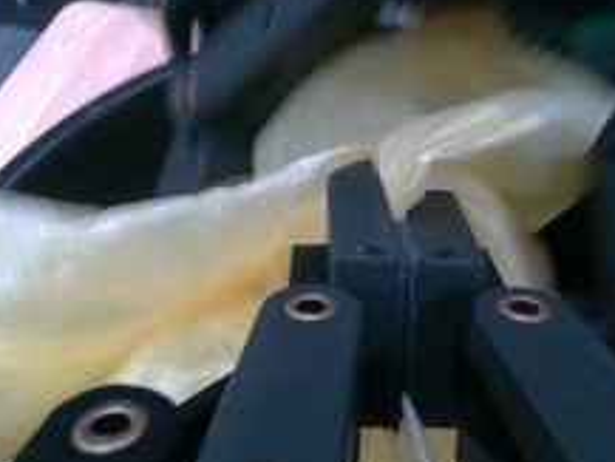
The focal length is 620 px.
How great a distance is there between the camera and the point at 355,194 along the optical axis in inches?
4.22

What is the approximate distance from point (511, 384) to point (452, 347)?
24 mm

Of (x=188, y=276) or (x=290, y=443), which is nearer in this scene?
(x=290, y=443)

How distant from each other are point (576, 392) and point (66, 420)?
0.053 m

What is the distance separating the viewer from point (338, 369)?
6.8 centimetres

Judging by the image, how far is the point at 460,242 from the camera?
0.302ft

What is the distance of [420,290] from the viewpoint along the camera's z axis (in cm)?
8.8

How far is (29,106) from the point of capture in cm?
57.9

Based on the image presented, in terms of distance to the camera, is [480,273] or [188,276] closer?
[480,273]

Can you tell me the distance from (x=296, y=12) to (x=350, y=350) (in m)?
0.060

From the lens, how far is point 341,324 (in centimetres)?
7.6

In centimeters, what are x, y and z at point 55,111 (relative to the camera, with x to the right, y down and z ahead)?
(-22.8, -10.8, 57.4)

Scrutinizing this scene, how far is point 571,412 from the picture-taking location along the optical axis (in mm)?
60

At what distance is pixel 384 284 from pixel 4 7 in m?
1.859

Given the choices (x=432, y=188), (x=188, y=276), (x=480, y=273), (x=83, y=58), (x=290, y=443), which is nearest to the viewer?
(x=290, y=443)

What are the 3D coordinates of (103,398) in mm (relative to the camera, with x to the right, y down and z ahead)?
(-21, 18, 66)

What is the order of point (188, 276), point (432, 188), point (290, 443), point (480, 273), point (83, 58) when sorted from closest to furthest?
1. point (290, 443)
2. point (480, 273)
3. point (432, 188)
4. point (188, 276)
5. point (83, 58)

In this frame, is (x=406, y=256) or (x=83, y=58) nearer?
(x=406, y=256)

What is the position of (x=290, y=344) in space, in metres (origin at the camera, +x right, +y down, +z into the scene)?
(-0.002, 0.013, 0.072)

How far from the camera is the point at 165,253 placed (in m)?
0.131

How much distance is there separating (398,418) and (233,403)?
39mm

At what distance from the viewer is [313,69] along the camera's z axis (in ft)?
0.388
